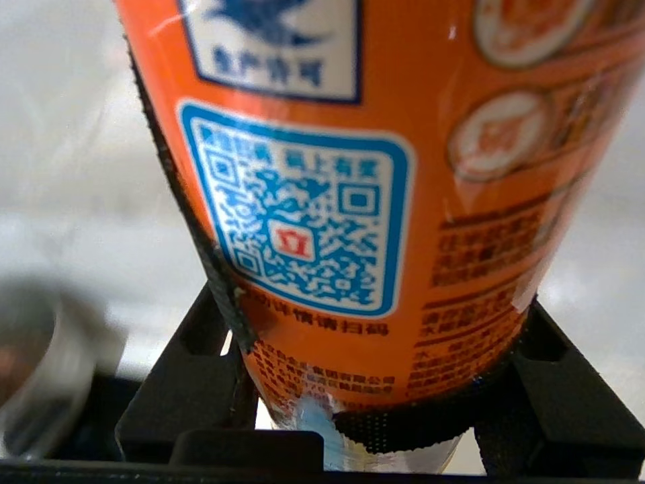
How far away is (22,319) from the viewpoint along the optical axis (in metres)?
0.596

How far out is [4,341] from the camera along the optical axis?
1.902 ft

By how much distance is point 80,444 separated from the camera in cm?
53.4

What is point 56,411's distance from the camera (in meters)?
0.499

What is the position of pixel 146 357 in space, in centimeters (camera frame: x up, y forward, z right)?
(-16.4, 61.4, -25.0)

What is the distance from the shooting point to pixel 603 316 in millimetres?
438

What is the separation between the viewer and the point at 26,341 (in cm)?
57.7

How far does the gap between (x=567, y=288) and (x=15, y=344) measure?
0.673 m

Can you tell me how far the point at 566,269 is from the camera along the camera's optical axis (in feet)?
1.339

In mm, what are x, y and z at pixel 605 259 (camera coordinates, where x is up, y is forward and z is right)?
(-16, 389, 253)

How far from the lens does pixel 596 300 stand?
42.6 centimetres
